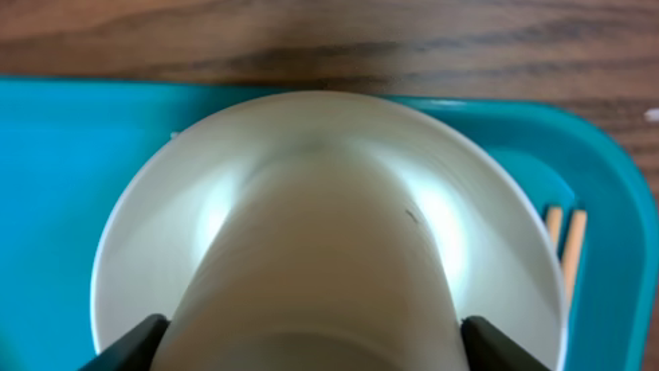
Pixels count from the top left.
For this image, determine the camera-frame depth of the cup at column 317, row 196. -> 92 millimeters
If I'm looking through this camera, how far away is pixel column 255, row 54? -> 144 millimeters
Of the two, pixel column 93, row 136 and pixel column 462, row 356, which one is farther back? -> pixel column 93, row 136
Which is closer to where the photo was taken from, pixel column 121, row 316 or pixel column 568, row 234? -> pixel column 121, row 316
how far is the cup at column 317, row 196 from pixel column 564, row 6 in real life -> 102 millimeters
